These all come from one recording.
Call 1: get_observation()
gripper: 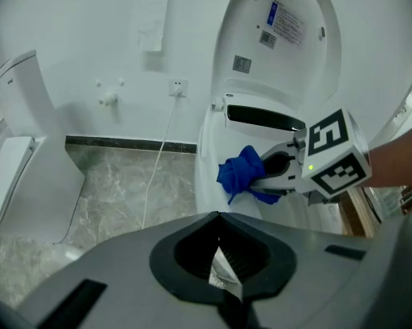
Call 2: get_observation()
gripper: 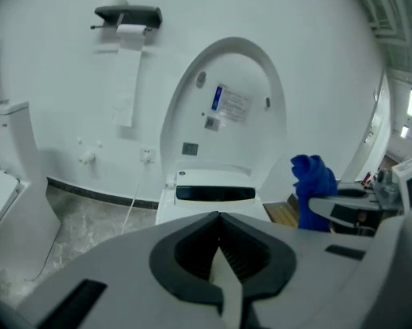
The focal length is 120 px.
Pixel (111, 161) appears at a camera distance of 602 mm.
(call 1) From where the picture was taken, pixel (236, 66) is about 249 mm away.
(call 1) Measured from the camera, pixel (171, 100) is 534 mm away.
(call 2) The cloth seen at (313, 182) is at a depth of 128 mm.
